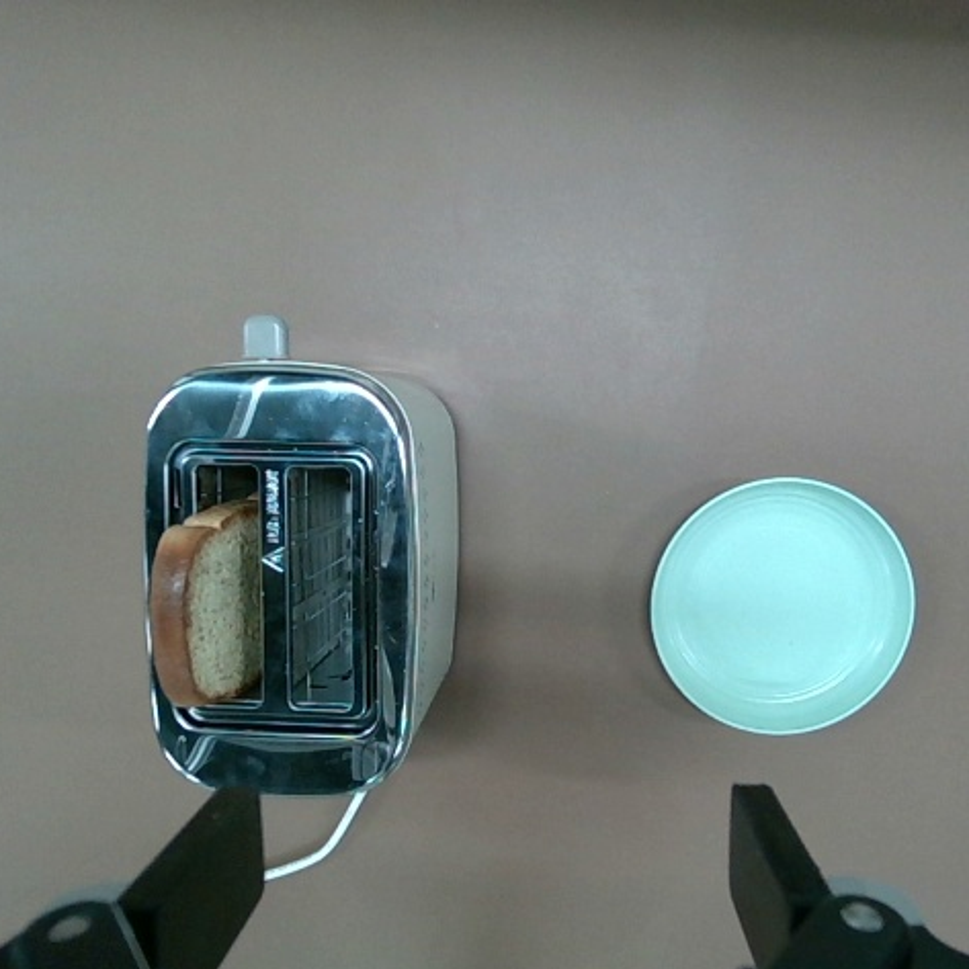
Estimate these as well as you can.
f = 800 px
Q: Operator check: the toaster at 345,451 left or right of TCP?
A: That's left.
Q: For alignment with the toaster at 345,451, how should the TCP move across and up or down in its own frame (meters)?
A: It's 0.101 m to the left and 0.065 m up in the gripper's frame.
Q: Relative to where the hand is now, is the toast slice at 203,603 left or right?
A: Easy: left.
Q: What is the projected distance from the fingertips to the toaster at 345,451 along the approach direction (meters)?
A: 0.274 m more.
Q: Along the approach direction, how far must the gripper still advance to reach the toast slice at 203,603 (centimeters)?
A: That'd be 24.9 cm.
